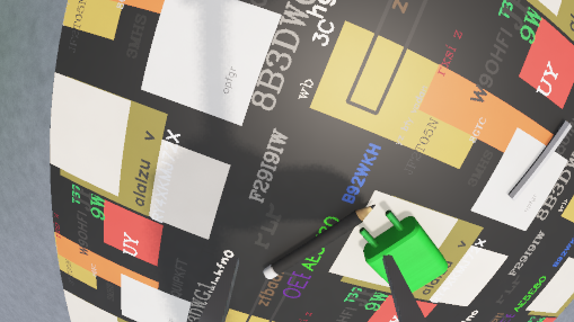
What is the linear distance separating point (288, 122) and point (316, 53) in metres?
0.04

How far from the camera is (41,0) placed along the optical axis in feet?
2.68

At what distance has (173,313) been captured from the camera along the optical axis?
0.793 ft

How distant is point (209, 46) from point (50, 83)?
1.19 meters

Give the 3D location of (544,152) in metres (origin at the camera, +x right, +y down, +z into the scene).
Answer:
(0.170, -0.005, 0.161)

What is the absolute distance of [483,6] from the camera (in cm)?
13.5

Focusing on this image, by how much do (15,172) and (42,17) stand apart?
29.61 inches

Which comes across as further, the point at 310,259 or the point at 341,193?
the point at 310,259

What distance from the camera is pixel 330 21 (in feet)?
0.48

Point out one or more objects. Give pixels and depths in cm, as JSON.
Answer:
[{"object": "charger", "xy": [405, 251], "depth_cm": 17.6}, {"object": "pen", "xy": [318, 242], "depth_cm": 19.0}]

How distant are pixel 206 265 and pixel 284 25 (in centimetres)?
16.7

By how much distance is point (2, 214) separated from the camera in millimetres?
1240

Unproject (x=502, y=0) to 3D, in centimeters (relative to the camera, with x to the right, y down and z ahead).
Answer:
(12.0, -9.0, 13.2)

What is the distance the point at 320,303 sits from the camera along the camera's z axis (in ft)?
0.73

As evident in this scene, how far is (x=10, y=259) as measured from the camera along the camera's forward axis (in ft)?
4.55

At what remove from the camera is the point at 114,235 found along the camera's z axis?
0.21m
